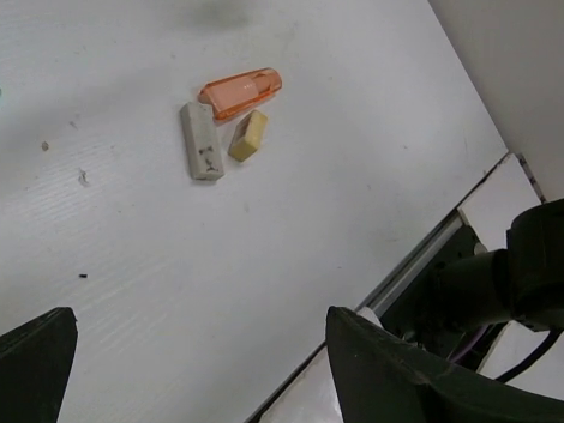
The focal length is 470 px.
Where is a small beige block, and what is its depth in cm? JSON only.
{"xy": [249, 136], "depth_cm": 33.4}
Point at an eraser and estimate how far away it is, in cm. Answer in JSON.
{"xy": [205, 162], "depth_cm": 32.0}
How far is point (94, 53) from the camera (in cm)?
30.7
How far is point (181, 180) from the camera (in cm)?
31.9
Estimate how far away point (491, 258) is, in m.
0.39
